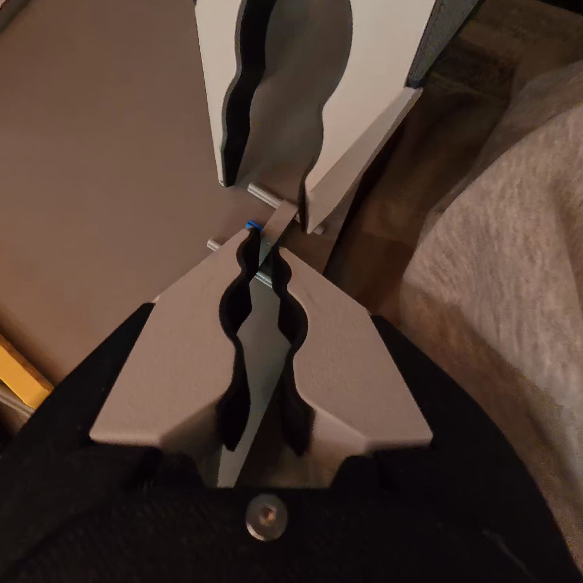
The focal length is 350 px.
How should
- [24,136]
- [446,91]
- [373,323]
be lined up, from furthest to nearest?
[446,91] → [24,136] → [373,323]

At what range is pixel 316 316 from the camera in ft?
0.31

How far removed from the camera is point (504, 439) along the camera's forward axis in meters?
0.07

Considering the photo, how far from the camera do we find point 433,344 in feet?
0.40

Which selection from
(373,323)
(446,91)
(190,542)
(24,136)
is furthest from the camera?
(446,91)

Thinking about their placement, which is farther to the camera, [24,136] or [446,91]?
[446,91]

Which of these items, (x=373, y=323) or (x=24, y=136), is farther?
(x=24, y=136)

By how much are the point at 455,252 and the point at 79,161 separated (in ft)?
0.53

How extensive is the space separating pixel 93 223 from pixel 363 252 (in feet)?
0.40

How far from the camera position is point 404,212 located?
17.3cm

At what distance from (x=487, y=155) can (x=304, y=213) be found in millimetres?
96

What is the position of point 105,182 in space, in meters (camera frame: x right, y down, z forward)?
(-0.085, -0.050, 0.153)

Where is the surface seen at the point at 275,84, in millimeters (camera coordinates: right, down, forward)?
(-9, -106, 174)

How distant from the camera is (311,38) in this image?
0.598ft

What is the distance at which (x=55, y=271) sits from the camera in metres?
0.14

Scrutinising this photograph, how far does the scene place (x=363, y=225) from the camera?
169 mm

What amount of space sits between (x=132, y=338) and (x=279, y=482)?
0.09m

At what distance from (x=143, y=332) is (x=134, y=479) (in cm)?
3.6

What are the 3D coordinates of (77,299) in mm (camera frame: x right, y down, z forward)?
(-90, 3, 142)

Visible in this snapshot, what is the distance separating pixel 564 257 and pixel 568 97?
0.317 feet

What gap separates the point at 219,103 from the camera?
4.94 inches

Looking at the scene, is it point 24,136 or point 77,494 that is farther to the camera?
point 24,136

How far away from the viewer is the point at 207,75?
122 millimetres
